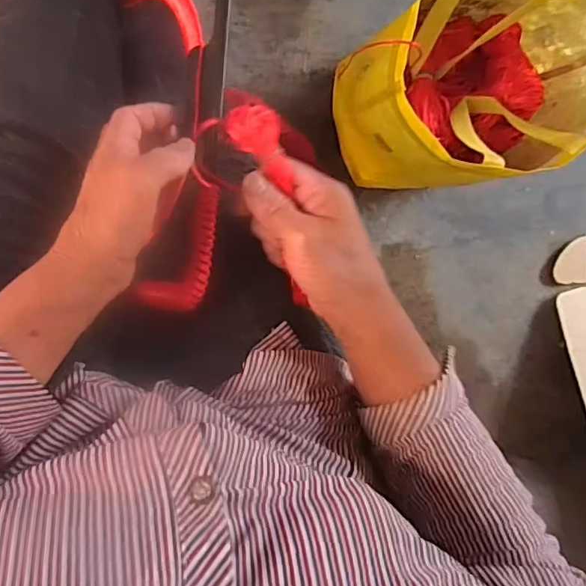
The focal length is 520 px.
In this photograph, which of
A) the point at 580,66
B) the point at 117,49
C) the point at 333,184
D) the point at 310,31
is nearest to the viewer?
the point at 333,184

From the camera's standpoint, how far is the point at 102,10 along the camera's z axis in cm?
41.7

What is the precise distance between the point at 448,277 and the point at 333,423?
525 mm

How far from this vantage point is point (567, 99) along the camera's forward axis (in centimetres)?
68.3

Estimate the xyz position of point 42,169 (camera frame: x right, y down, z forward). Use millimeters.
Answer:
(-187, -93, 359)

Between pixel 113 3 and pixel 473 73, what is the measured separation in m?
0.50

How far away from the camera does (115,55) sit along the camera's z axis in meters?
0.42

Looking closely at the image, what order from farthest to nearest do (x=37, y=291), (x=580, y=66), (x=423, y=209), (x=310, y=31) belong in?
(x=423, y=209) > (x=310, y=31) > (x=580, y=66) > (x=37, y=291)

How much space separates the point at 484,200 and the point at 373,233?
0.18 metres

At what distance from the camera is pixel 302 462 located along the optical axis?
0.38 m

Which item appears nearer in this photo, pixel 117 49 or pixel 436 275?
pixel 117 49

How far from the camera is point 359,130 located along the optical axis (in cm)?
68.4

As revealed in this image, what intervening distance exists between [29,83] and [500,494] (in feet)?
1.44

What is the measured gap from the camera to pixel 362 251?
353 mm

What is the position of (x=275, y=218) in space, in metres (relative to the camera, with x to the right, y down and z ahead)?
(-0.013, -0.050, 0.342)

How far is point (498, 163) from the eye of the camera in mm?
576

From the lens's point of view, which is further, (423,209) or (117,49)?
(423,209)

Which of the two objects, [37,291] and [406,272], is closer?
[37,291]

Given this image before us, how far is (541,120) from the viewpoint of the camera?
2.316 ft

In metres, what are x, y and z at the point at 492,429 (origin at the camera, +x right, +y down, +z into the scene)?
(0.295, 0.203, 0.862)

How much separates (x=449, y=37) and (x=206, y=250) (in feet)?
1.68

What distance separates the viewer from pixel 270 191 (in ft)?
1.15

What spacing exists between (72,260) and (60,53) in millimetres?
197
